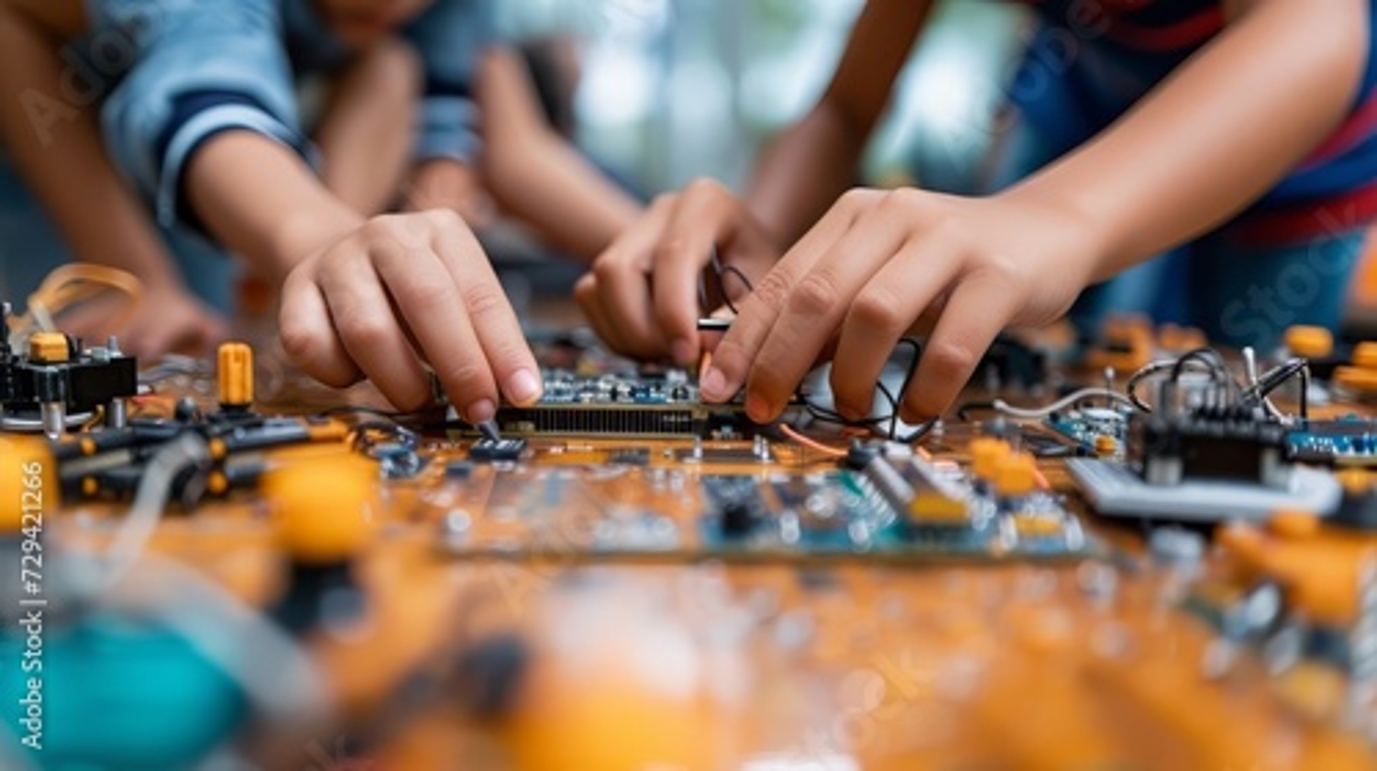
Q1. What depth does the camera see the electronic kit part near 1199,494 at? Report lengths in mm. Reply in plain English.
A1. Maybe 466 mm.

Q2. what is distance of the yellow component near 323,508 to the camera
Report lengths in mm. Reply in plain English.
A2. 397 mm.

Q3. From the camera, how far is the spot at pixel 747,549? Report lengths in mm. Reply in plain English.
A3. 444 mm from the camera.

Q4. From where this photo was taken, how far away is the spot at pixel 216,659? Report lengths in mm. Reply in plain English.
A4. Roughly 377 mm from the viewpoint.

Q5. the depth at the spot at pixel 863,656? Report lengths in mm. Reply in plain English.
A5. Its depth is about 396 mm.

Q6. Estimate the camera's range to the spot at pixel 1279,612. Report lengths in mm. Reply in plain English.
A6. The depth is 399 mm.

